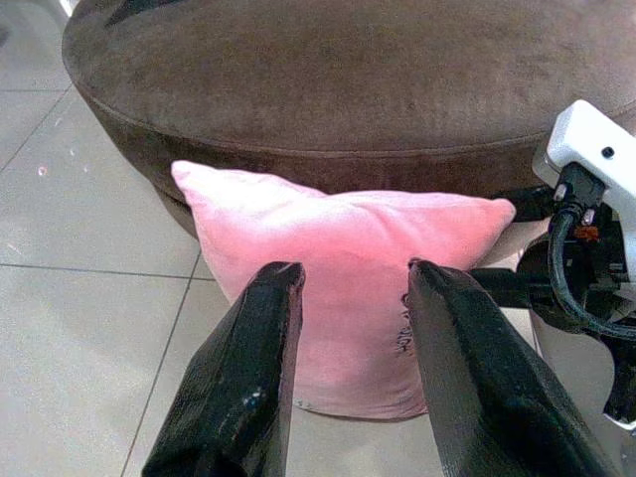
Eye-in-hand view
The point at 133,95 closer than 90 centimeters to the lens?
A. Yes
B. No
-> A
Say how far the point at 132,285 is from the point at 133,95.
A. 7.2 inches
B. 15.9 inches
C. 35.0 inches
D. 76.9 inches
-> B
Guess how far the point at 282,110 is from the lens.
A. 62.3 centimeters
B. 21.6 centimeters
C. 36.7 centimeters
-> C
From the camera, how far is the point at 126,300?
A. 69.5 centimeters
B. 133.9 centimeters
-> A
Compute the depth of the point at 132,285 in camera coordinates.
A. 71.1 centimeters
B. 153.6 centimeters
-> A
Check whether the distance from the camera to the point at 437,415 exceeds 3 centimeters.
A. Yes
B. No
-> A
